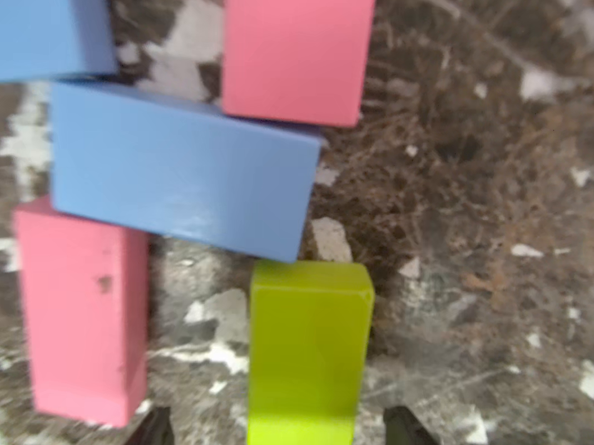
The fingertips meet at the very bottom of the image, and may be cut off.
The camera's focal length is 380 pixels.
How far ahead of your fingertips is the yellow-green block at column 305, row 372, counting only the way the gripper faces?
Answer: 0.8 cm
